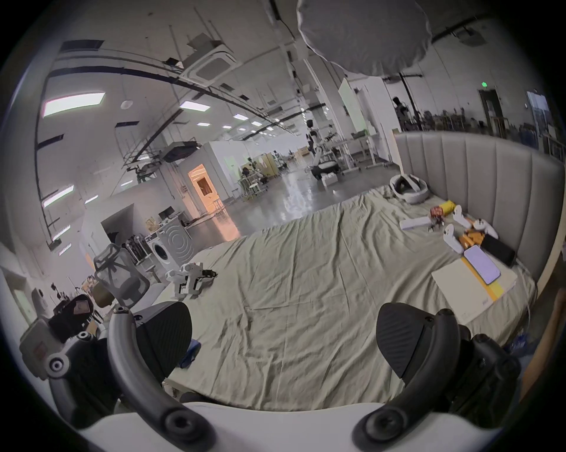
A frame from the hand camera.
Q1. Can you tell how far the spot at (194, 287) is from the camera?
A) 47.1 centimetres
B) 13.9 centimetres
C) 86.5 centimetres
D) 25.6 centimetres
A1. C) 86.5 centimetres

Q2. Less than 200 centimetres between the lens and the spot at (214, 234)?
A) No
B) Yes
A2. A) No

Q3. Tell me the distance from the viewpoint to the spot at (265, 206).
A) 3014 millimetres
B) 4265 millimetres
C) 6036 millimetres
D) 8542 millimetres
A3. B) 4265 millimetres

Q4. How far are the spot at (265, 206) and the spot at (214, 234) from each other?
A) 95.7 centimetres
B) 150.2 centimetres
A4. B) 150.2 centimetres

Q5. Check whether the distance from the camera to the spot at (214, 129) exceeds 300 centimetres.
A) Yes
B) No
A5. A) Yes

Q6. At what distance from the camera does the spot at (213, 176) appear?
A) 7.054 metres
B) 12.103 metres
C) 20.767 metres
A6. A) 7.054 metres

